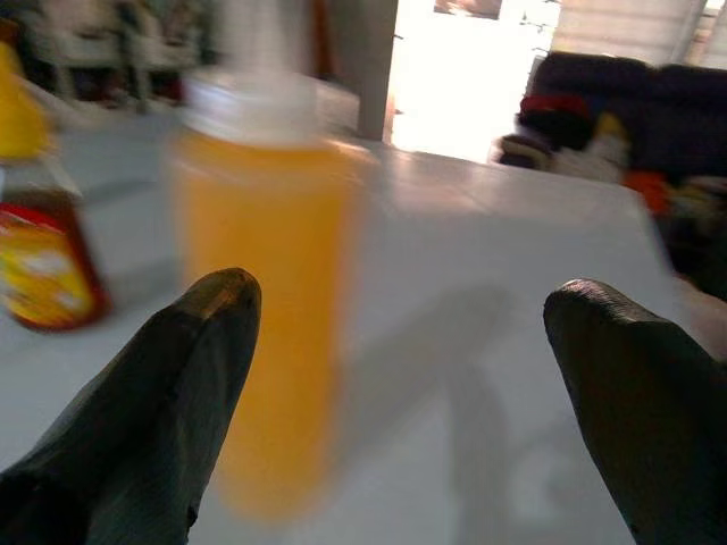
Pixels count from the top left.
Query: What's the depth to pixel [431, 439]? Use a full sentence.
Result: The camera sees pixel [431, 439] at a depth of 23 cm.
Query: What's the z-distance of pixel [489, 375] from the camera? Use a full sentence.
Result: The estimated depth of pixel [489, 375] from the camera is 27 cm.
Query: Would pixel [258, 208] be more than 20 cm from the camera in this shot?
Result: no
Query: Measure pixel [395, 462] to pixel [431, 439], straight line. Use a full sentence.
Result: In the real scene, pixel [395, 462] and pixel [431, 439] are separated by 2 cm, point to point.
